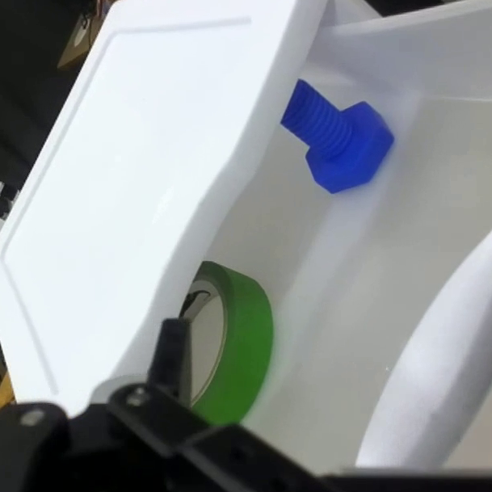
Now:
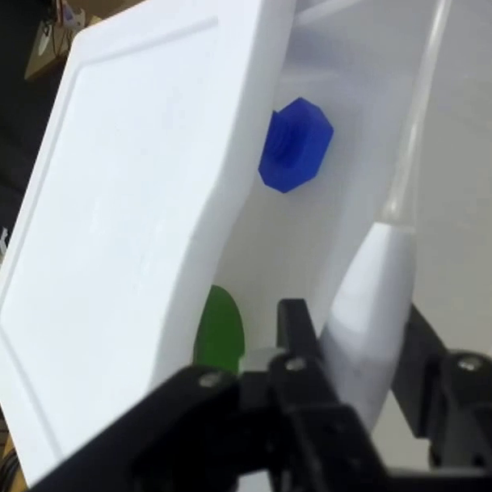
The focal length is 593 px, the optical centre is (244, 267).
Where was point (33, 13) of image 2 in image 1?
[74, 6]
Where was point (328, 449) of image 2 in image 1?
on the gripper
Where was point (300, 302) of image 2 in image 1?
moved
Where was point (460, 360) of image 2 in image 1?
on the gripper
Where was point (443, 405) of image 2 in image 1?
on the gripper
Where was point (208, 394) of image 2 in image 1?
on the gripper
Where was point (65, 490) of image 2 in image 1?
on the gripper
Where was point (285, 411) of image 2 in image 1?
on the gripper
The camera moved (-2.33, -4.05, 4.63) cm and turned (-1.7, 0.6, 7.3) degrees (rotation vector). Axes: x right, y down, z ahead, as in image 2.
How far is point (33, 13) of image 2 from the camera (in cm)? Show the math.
Match in image 1: (74, 6)
Lens distortion: small
Without the rotation = (74, 6) rotated by (1.7, -0.6, -7.3) degrees = (32, 9)
Shift in y = 9 - 13 = -4 px, too small to triangulate
Estimated depth ≈ 206.9 cm
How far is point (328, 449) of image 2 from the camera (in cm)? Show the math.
Match in image 1: it moves with the camera, so can't triangulate
Estimated depth ≈ 9.3 cm
